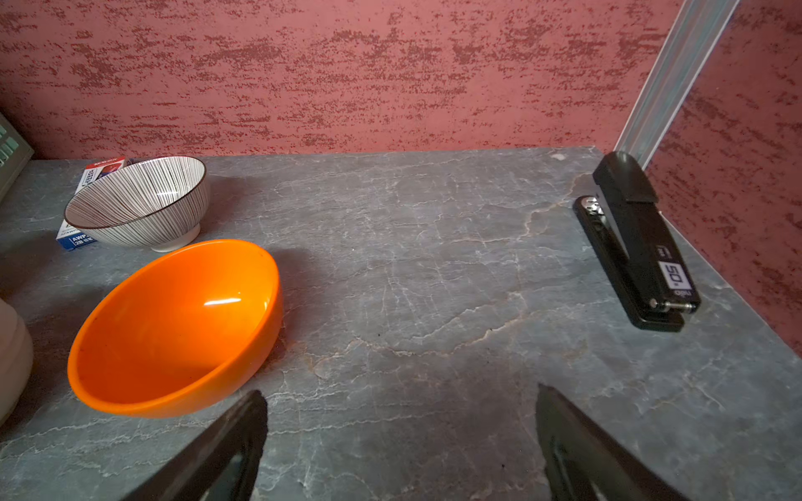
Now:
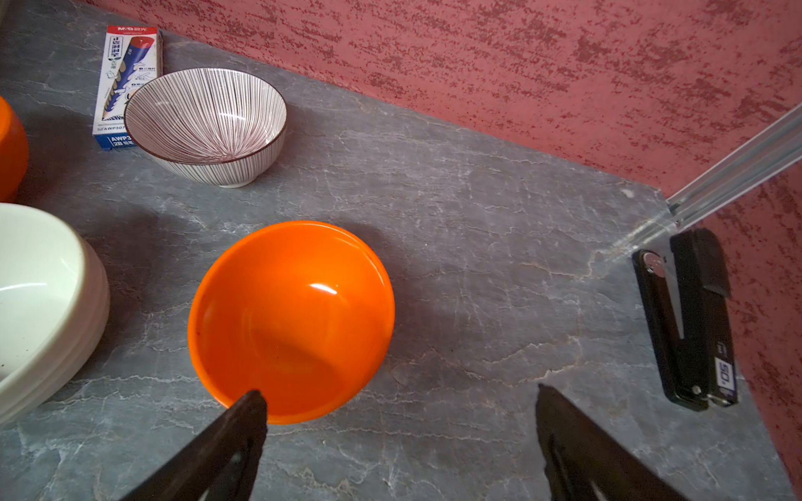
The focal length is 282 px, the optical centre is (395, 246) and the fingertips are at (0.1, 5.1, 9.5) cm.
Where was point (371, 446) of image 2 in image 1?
[287, 448]
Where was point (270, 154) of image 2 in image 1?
[188, 206]
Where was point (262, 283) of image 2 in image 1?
[158, 312]
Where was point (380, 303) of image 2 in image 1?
[265, 290]
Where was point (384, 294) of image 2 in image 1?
[272, 282]
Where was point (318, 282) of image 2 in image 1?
[219, 297]
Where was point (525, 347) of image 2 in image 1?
[460, 314]
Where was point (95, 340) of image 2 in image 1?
[9, 404]
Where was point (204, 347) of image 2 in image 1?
[90, 381]
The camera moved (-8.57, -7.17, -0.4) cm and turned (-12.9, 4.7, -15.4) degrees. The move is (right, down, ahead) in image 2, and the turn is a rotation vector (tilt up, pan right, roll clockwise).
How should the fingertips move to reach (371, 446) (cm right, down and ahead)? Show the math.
Same point in image 1: (287, 448)
Lens distortion: small
Without the rotation = (287, 448) rotated by (12.9, -4.7, 15.4) degrees = (235, 336)
Parallax in x = 235 - 371 = -136 px
Pixels from centre = 235 - 395 = -160 px
Depth = (focal length * move right - pixels from centre * move ahead) / parallax = (282 * (-8.57) - (-160) * (-0.4)) / (-136) = (-2416.74 - 64) / (-136) = -2480.74 / (-136) = 18.2 cm
Right of the camera ~ -1.5 cm
Down from the camera ~ 12.1 cm
Offset = (right, down, depth) - fingertips = (-1.5, 12.1, 18.2) - (0.1, 5.1, 9.5) = (-1.6, 7.0, 8.7) cm
Between the fingers? no
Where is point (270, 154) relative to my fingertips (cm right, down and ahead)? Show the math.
Same point in image 1: (188, 206)
Lens distortion: small
Without the rotation = (188, 206) rotated by (12.9, -4.7, 15.4) degrees = (160, 66)
Parallax in x = 160 - 270 = -110 px
Pixels from centre = 160 - 395 = -235 px
Depth = (focal length * move right - pixels from centre * move ahead) / parallax = (282 * (-8.57) - (-235) * (-0.4)) / (-110) = (-2416.74 - 94) / (-110) = -2510.74 / (-110) = 22.8 cm
Right of the camera ~ -10.2 cm
Down from the camera ~ -6.9 cm
Offset = (right, down, depth) - fingertips = (-10.2, -6.9, 22.8) - (0.1, 5.1, 9.5) = (-10.3, -12.0, 13.3) cm
Between the fingers? no
